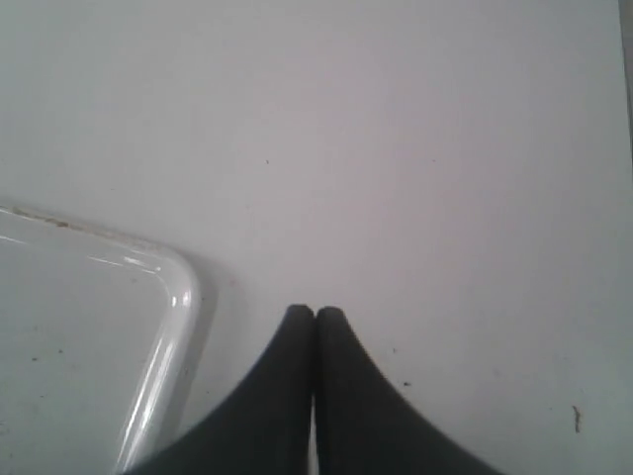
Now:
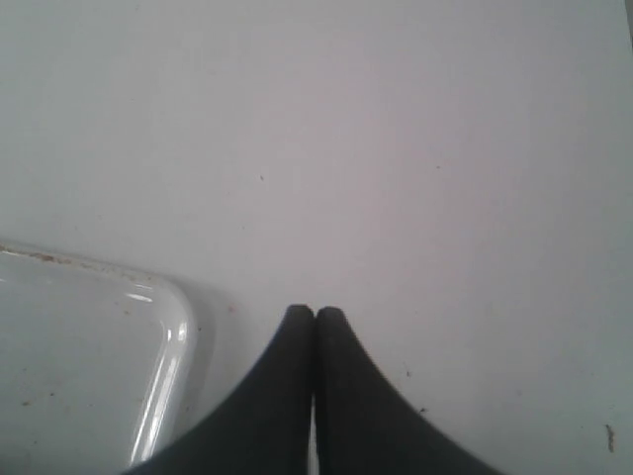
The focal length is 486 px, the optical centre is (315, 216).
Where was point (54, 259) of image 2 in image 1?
[68, 226]
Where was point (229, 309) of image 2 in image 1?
[231, 282]
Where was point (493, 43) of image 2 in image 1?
[492, 48]
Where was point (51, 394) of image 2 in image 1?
[60, 351]
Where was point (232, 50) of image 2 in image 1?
[245, 39]
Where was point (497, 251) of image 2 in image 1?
[485, 244]
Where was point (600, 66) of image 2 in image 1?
[592, 77]
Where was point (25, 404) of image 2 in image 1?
[34, 359]
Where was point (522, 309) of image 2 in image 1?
[504, 298]
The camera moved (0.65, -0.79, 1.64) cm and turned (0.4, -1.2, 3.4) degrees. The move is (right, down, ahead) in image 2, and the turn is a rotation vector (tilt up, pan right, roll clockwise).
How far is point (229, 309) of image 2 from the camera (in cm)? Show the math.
Match in image 1: (231, 282)
Lens distortion: small
Corrected for the turn = (231, 282) rotated by (-0.4, 1.2, -3.4) degrees = (246, 290)
Parallax in y = 290 - 309 = -19 px
Pixels from centre = 290 - 216 = 74 px
Depth = (focal length × move down - pixels from centre × move ahead) / parallax = (486 × (-0.79) - 74 × 1.64) / (-19) = (-383.94 - 121.36) / (-19) = -505.3 / (-19) = 26.6 cm
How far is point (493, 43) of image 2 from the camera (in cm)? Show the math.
Match in image 1: (492, 48)
Lens distortion: small
Corrected for the turn = (492, 48) rotated by (-0.4, 1.2, -3.4) degrees = (493, 40)
Parallax in y = 40 - 43 = -3 px, too small to triangulate
Depth by eye ≈ 34.8 cm
